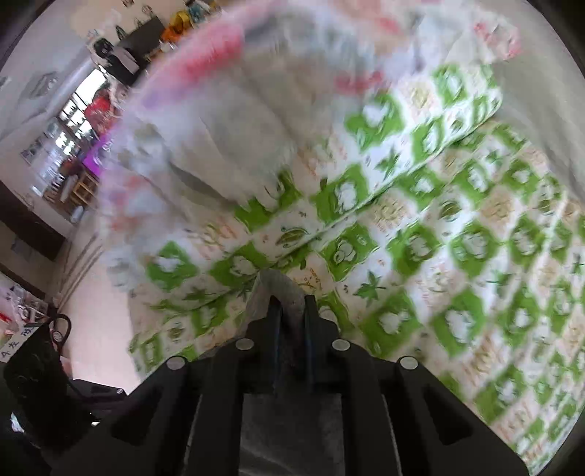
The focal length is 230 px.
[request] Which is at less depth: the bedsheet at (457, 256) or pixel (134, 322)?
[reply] the bedsheet at (457, 256)
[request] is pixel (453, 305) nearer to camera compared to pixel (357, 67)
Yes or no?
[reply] no
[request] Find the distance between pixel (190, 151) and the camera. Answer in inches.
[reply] 4.1 in
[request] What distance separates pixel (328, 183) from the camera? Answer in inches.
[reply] 5.9 in
